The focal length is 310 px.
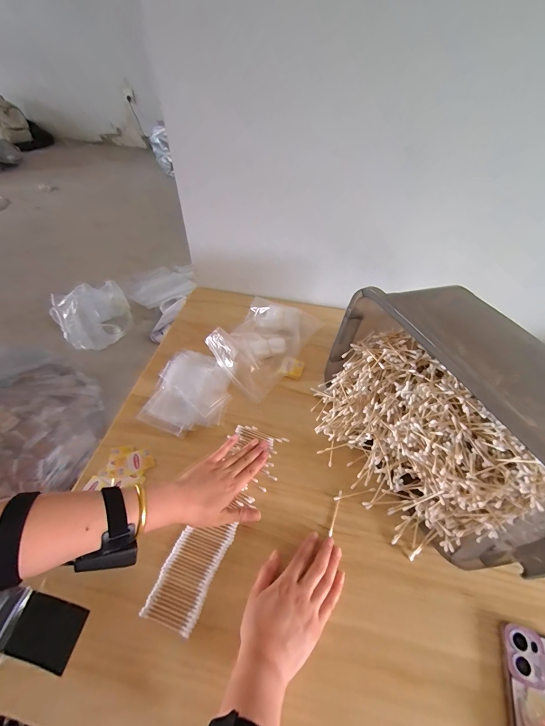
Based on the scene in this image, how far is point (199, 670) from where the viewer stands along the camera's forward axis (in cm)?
37.3

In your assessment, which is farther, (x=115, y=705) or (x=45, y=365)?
(x=45, y=365)

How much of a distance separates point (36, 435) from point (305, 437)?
2.859 ft

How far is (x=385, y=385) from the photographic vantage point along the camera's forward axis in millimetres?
527

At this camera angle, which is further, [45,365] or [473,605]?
[45,365]

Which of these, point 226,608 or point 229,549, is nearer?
point 226,608

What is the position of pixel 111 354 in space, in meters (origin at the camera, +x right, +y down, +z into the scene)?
(-0.718, -0.039, 1.378)

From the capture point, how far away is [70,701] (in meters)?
0.355

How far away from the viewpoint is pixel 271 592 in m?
0.394

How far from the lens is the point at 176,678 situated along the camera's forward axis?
0.368 metres

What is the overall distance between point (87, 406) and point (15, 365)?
0.264 m

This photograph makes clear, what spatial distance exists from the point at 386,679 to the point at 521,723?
0.144 m

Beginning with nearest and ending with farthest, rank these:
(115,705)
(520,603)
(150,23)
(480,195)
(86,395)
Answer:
(115,705), (520,603), (150,23), (480,195), (86,395)

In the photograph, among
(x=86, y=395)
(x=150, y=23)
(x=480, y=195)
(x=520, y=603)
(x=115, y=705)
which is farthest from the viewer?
(x=86, y=395)

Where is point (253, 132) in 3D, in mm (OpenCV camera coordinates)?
(-41, -487, 653)

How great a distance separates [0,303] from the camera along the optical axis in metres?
1.520

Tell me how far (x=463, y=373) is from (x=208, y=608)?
489 mm

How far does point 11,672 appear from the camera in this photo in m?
0.372

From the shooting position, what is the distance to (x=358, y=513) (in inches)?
19.04

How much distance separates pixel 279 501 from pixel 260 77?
774mm

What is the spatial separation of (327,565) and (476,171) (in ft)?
2.503

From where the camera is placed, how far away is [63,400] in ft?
3.393

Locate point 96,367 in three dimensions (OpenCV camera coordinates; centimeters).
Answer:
(-77.5, 1.8, 136.4)
